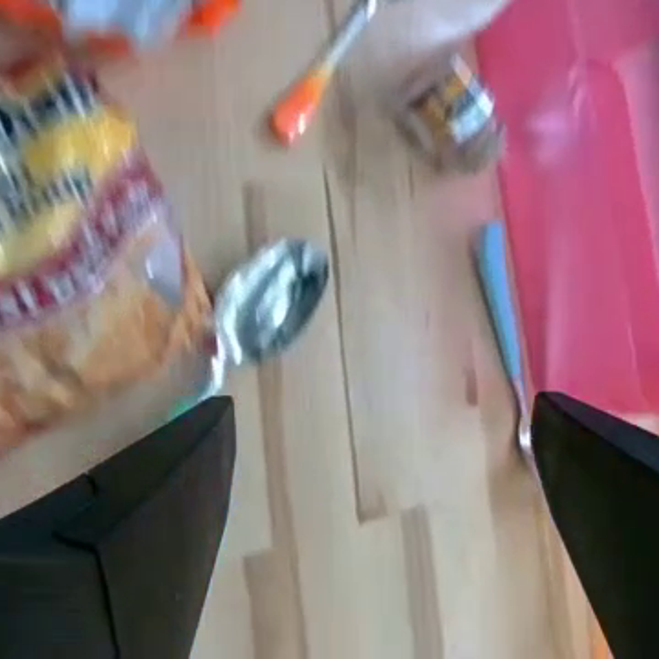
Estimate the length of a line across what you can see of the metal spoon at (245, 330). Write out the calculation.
Actual size: about 3.3 cm
Opposite edges: (216, 301), (271, 356)
Apparent size = sqrt((271 - 216)^2 + (356 - 301)^2) = 78 px
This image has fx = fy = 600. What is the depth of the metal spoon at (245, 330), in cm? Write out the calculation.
Distance from the camera = focal length * actual size / apparent size = 600 * 3.3 / 78 = 25.4 cm
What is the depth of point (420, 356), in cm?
30.5
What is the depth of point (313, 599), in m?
0.25
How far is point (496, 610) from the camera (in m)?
0.32
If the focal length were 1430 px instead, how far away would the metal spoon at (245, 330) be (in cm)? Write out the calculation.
Distance from the camera = focal length * actual size / apparent size = 1430 * 3.3 / 78 = 60.5 cm
